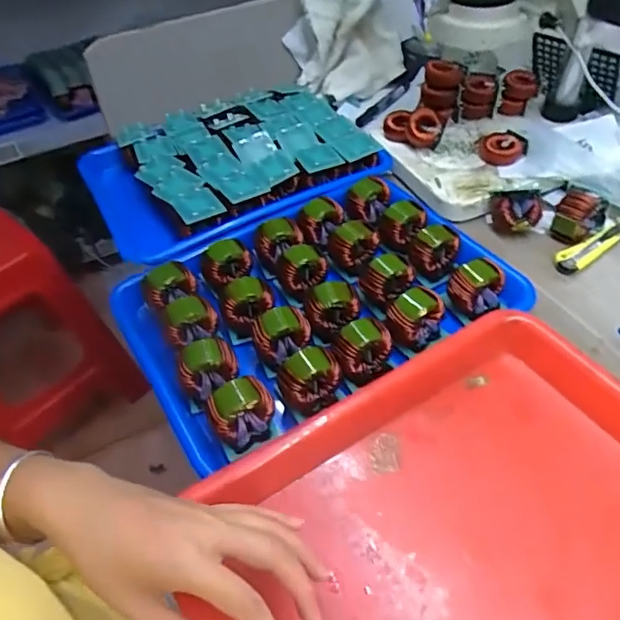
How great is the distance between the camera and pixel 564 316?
501 mm

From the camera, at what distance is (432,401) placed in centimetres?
43.0

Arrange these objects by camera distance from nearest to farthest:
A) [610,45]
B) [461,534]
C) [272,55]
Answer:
[461,534] < [610,45] < [272,55]

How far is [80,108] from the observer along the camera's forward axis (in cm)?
139.3

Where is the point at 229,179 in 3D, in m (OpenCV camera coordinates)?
(-0.092, -0.149, 0.603)

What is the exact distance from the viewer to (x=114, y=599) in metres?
0.273

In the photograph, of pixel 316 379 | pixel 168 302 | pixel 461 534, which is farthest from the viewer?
pixel 168 302

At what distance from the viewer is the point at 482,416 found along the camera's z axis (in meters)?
0.422

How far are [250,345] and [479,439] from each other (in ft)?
0.705

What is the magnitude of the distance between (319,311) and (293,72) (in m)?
0.572

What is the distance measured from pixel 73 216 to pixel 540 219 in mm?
1443

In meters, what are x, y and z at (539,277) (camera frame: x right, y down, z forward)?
(0.236, -0.033, 0.541)

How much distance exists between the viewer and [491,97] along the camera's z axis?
67.2cm

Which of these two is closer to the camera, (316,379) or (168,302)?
(316,379)

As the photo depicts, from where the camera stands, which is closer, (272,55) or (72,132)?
(272,55)

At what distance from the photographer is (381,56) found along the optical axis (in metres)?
0.803

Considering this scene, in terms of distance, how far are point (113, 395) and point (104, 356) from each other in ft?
0.733

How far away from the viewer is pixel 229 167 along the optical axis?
0.612m

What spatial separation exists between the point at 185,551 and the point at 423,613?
16.0cm

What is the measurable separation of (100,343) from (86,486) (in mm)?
995

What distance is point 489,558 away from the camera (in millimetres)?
352

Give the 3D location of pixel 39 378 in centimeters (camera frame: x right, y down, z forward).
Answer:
(-76.2, 19.3, 148.8)

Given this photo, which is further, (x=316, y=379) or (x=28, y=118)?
(x=28, y=118)
